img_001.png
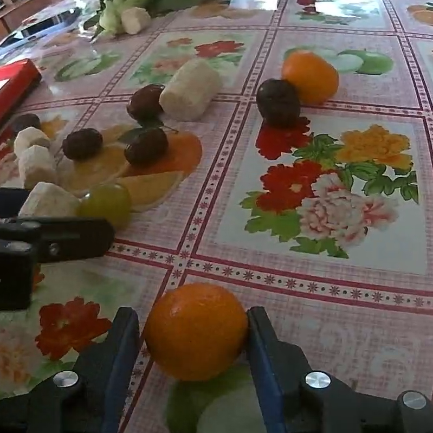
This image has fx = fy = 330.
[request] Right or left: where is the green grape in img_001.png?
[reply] Left.
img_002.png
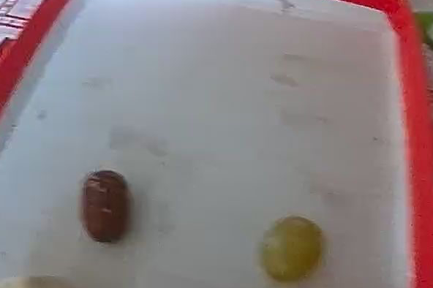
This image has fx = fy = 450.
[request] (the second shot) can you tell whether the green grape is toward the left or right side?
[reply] Right.
